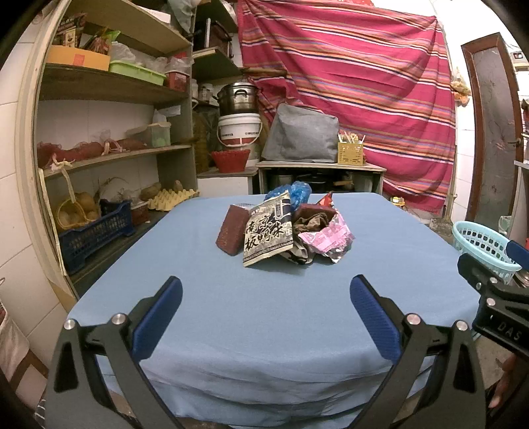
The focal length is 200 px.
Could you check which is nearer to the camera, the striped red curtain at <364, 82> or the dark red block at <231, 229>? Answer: dark red block
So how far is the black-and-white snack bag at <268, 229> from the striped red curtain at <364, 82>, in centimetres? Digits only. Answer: 150.7
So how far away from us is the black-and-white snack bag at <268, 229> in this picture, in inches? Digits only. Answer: 12.4
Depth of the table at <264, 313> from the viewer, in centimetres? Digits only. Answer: 22.9
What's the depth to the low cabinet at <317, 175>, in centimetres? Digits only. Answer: 124.5
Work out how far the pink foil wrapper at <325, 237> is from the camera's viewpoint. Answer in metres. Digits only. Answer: 0.312
